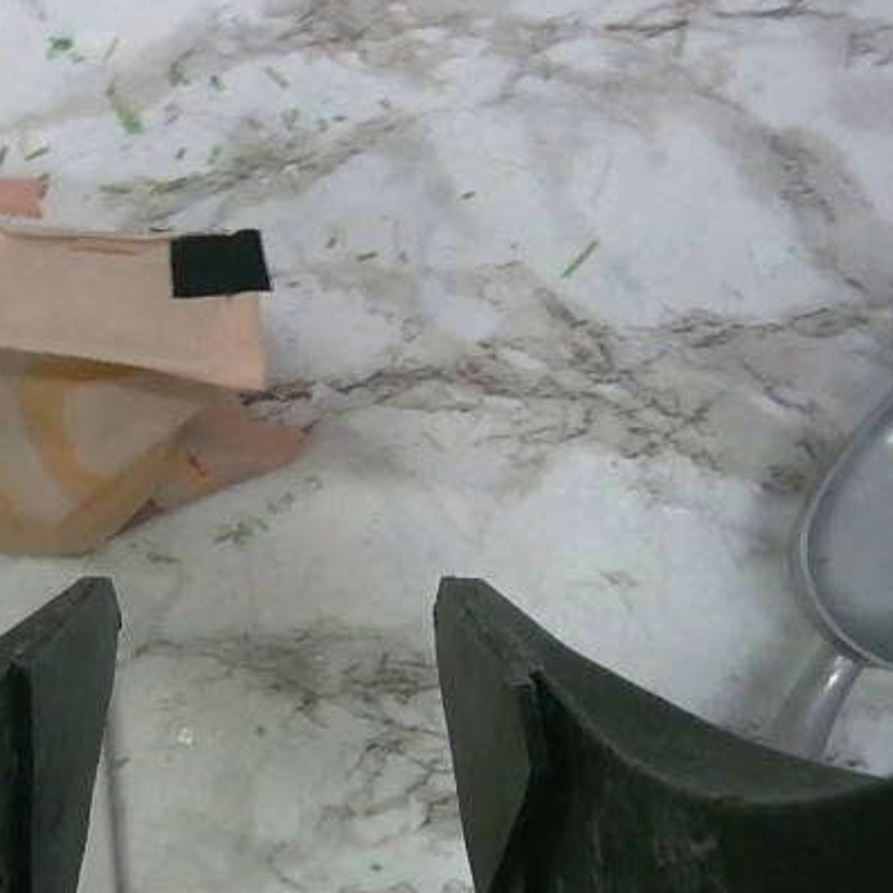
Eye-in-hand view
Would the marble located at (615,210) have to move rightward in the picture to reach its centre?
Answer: no
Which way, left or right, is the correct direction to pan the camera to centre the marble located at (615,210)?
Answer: right
